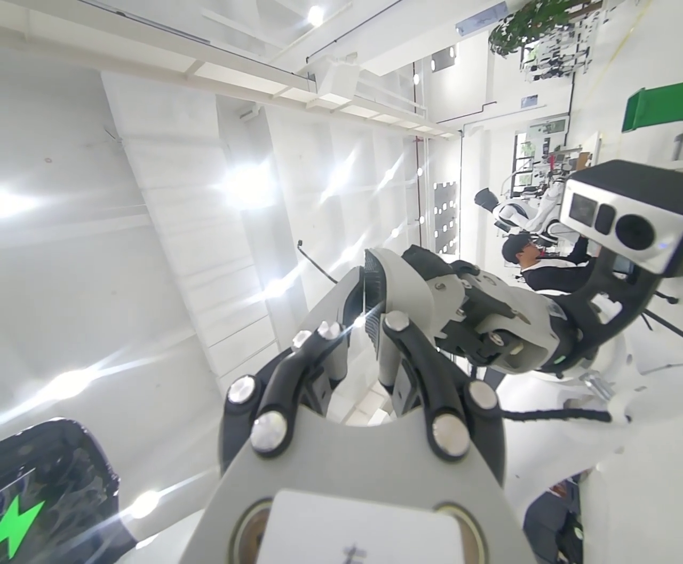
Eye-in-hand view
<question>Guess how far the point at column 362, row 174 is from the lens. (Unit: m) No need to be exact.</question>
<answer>5.2</answer>
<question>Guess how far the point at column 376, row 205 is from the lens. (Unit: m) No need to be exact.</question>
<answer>5.7</answer>
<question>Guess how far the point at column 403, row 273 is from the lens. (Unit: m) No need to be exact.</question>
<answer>0.1</answer>
